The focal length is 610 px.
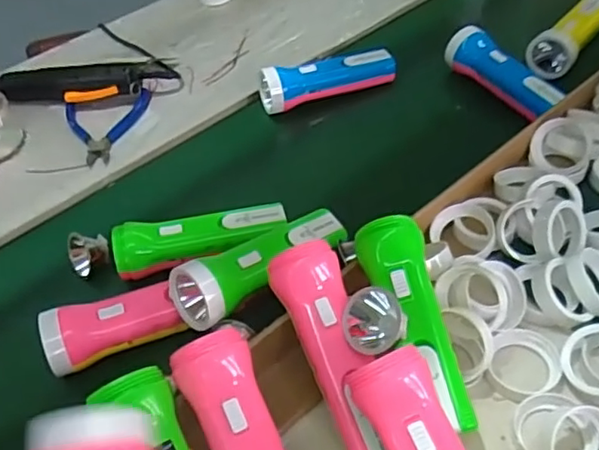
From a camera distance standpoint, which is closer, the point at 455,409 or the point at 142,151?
the point at 455,409

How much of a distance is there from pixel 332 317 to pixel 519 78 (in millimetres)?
414

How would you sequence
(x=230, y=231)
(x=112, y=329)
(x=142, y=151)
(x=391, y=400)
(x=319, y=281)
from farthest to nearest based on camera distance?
1. (x=142, y=151)
2. (x=230, y=231)
3. (x=112, y=329)
4. (x=319, y=281)
5. (x=391, y=400)

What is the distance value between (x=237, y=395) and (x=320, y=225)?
0.200 meters

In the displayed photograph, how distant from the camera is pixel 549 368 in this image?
451 millimetres

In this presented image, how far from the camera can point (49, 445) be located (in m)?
0.277

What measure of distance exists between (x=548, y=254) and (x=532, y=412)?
131 mm

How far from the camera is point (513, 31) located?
1125mm

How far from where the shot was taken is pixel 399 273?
43.2 centimetres

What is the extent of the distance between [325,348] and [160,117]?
431 millimetres

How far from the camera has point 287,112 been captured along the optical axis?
0.741 meters

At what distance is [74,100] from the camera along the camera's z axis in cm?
77.0

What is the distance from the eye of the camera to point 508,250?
0.514 metres

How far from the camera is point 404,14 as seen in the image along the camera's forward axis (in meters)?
0.853

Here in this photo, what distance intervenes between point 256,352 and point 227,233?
124mm

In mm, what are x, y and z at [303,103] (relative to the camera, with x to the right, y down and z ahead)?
(5, -144, 722)

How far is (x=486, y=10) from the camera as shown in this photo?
110.1 centimetres

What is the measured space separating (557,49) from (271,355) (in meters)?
0.508

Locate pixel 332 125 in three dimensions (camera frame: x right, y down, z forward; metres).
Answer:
(0.039, -0.119, 0.730)

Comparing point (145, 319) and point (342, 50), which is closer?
point (145, 319)

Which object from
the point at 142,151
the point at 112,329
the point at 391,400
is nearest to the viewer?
the point at 391,400

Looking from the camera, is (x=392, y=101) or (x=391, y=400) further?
(x=392, y=101)

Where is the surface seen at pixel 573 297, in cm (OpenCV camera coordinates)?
(21.6, 5.7, 47.9)
